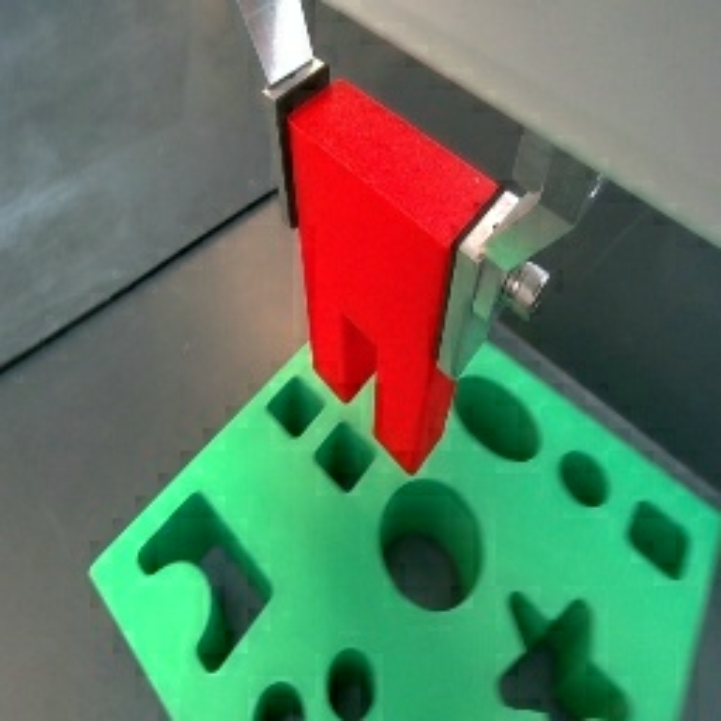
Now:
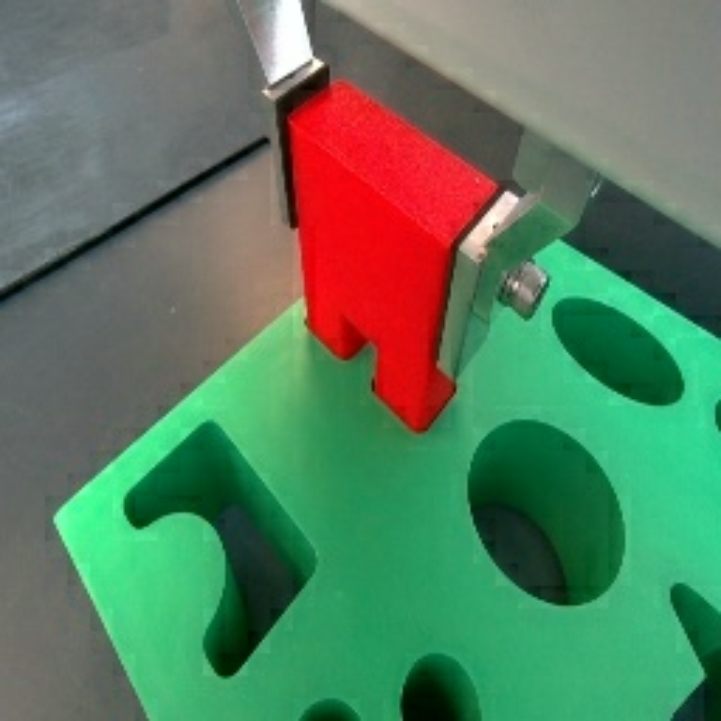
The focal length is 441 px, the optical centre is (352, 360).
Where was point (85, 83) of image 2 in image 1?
[119, 164]
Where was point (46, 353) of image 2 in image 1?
[93, 380]
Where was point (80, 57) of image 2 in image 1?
[115, 144]
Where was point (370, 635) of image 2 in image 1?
[313, 570]
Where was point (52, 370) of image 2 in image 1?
[97, 393]
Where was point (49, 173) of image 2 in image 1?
[91, 237]
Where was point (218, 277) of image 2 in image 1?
[222, 320]
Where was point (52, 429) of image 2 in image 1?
[100, 438]
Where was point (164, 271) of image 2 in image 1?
[180, 315]
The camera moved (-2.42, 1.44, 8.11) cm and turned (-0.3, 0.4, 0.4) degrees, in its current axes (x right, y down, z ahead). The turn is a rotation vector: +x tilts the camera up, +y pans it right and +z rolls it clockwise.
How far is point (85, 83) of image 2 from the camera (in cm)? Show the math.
Same point in image 1: (119, 164)
Lens distortion: small, but non-square pixels can throw off triangulation
Estimated depth ~ 30.1 cm
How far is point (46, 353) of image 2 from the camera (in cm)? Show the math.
Same point in image 1: (93, 380)
Lens distortion: small
Without the rotation = (93, 380) rotated by (0.3, -0.4, -0.4) degrees = (89, 380)
Shift in x = 89 - 46 = 43 px
Pixels from centre = 89 - 352 = -263 px
Depth = (focal length * move right - pixels from centre * move ahead) / shift = (441 * (-2.42) - (-263) * 8.11) / 43 = (-1067.22 - (-2132.93)) / 43 = 1065.71 / 43 = 24.8 cm
